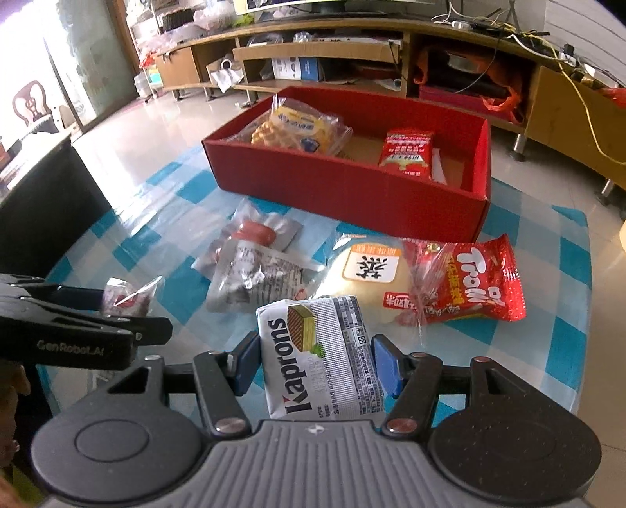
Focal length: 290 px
Q1. Report the depth value at the spot at <82, 360>. In centimetres, please. No need to be exact.
A1. 9 centimetres

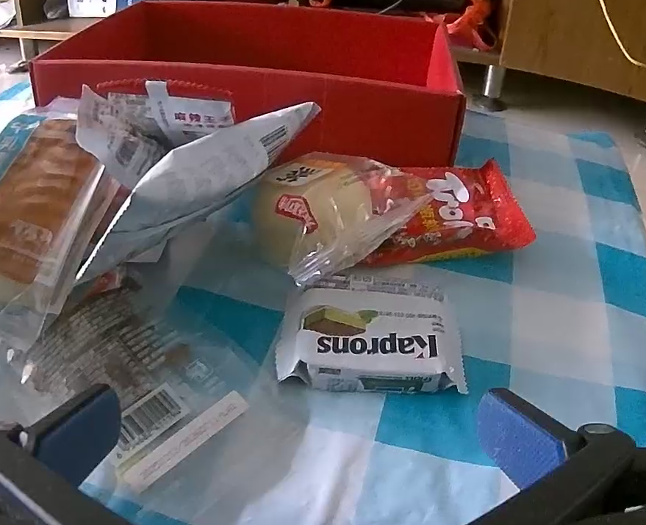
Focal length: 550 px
Q2. Report the depth value at the spot at <184, 460>. In centimetres, please. No need to be exact.
A2. 20 centimetres

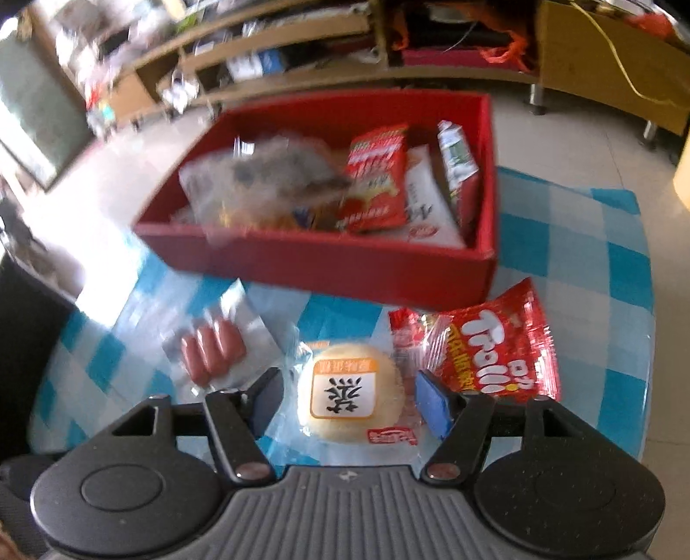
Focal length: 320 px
Q3. Report the depth value at the spot at <543, 171>. In centimetres, please. No need to be exact.
A3. 60 centimetres

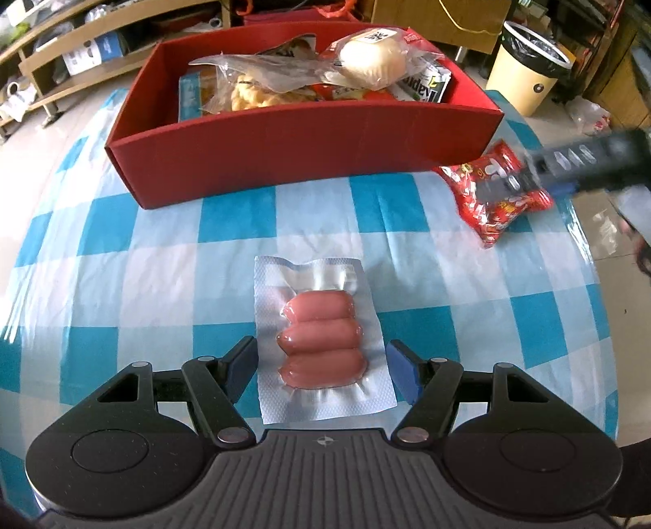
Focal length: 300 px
Q4. Report the depth value at the spot at <212, 77>. In centimetres, please. No need to be exact.
A4. 22 centimetres

